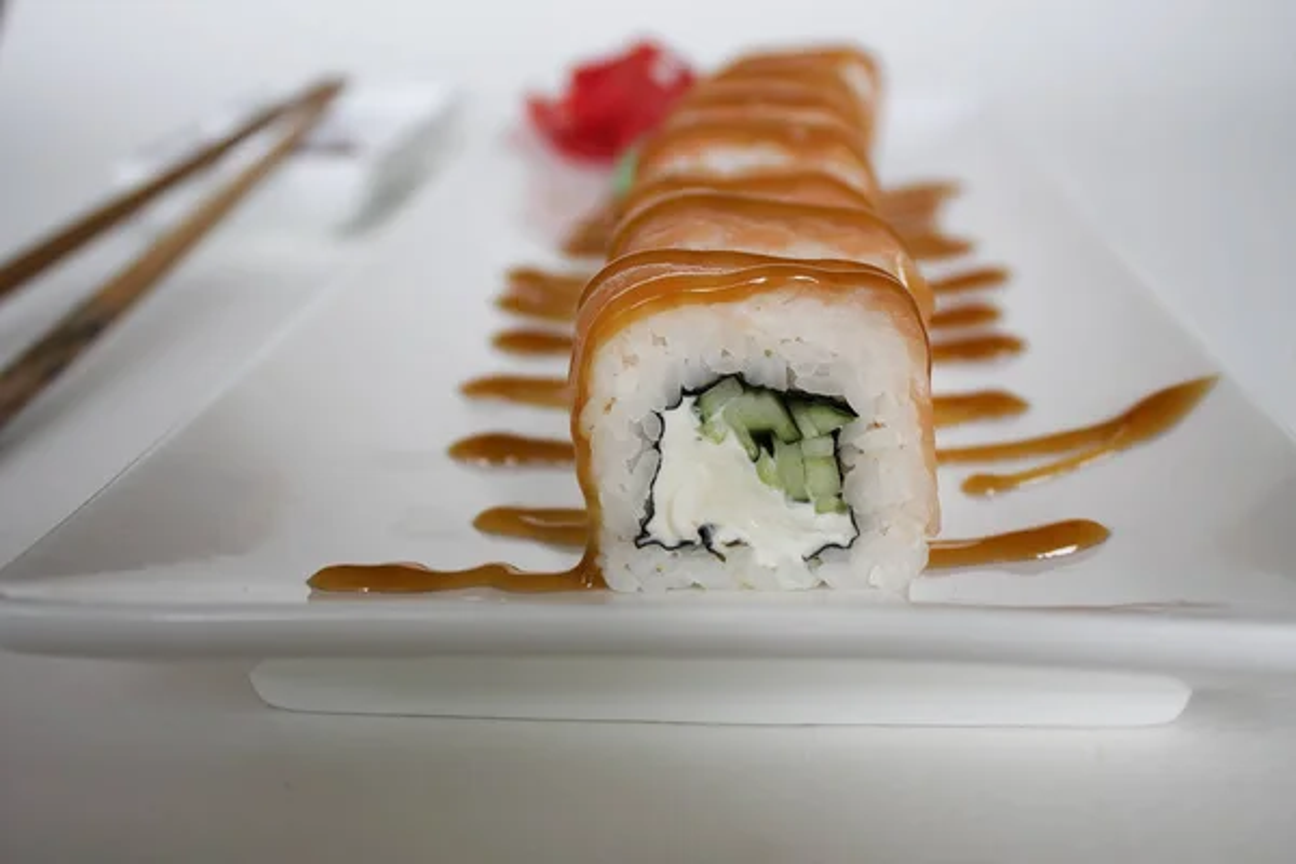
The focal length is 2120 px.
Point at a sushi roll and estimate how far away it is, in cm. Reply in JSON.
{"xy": [759, 348], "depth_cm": 25.1}
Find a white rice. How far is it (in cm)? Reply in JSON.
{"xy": [778, 363], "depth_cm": 25.2}
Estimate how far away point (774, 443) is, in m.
0.254
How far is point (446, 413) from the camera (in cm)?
30.1
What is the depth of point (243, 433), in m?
0.279
